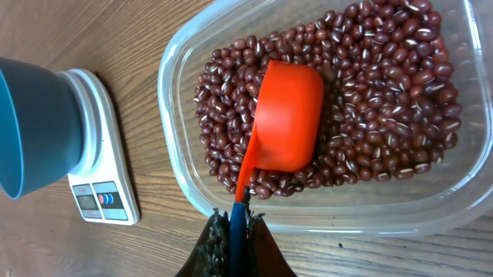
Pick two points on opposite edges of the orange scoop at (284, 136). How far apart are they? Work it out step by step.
Actual size ≈ 3.3 cm
Edges: (252, 129), (314, 144)
Size in the image = √((314 − 252)² + (144 − 129)²) = 64 px
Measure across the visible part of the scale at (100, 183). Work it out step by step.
Actual size ≈ 21.4 cm
Edges: (73, 69), (110, 223)
Size in the image = √((110 − 73)² + (223 − 69)²) = 158 px
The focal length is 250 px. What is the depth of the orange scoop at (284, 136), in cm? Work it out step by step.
Depth = focal length × actual size / size in the image = 250 × 3.3 / 64 = 12.9 cm
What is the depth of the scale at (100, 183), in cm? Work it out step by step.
Depth = focal length × actual size / size in the image = 250 × 21.4 / 158 = 33.9 cm
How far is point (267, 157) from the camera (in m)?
0.13
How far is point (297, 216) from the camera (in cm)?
19.3
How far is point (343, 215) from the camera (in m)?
0.17
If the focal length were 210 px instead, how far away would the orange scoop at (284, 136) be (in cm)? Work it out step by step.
Depth = focal length × actual size / size in the image = 210 × 3.3 / 64 = 10.8 cm
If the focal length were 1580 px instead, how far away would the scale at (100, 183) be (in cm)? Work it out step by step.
Depth = focal length × actual size / size in the image = 1580 × 21.4 / 158 = 214.0 cm
